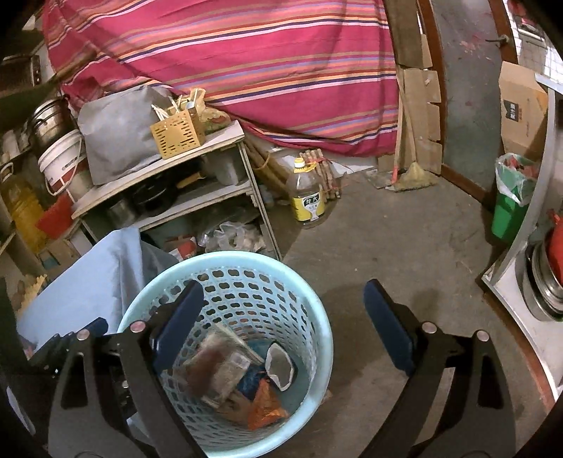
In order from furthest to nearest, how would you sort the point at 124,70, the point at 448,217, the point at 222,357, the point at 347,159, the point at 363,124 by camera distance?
1. the point at 347,159
2. the point at 363,124
3. the point at 448,217
4. the point at 124,70
5. the point at 222,357

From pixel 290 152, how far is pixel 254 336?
0.984 m

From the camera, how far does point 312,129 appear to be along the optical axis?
1.024 metres

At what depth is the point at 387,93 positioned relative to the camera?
1001 millimetres

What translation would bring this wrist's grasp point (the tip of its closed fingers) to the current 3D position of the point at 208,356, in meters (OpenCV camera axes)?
(-0.112, 0.164, 0.145)

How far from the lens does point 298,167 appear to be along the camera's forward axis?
92.9 centimetres

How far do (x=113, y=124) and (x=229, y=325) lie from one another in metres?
0.768

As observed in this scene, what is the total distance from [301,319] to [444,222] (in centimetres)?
102.2

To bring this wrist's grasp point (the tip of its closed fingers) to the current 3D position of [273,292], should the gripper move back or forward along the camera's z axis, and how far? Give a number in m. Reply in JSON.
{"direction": "forward", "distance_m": 0.143}

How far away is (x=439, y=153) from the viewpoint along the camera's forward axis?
1063 mm

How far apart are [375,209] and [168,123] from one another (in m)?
1.019

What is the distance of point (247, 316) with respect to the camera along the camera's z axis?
0.338 metres

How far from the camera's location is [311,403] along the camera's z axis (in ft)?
0.389

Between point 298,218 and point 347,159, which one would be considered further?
point 347,159

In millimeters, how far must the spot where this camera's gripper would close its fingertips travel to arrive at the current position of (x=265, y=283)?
147

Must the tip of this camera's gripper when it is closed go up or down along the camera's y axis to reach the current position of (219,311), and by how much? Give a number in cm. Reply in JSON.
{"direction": "down", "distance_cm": 10.5}

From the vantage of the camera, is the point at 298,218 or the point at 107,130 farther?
the point at 298,218

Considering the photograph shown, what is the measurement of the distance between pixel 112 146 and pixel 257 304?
2.548 feet

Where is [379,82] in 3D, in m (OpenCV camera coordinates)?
(0.555, -0.798, 0.938)

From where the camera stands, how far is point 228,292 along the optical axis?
30.5 centimetres

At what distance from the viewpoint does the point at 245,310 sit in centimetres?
33.0

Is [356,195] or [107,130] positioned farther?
[356,195]

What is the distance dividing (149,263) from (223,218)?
57.5 centimetres

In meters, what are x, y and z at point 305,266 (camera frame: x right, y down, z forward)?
(0.100, 0.173, 0.893)

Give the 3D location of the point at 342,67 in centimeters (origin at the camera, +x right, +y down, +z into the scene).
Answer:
(30.9, -79.1, 85.1)

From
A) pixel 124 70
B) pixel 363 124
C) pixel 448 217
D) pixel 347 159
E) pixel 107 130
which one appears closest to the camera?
pixel 107 130

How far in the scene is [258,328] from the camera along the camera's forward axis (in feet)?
1.164
